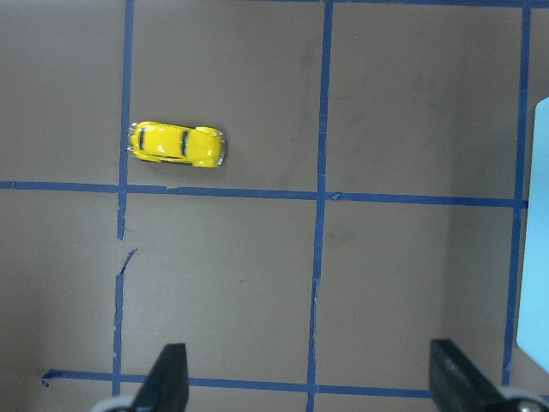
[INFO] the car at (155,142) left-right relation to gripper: Left.
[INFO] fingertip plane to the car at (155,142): 30.9 cm.
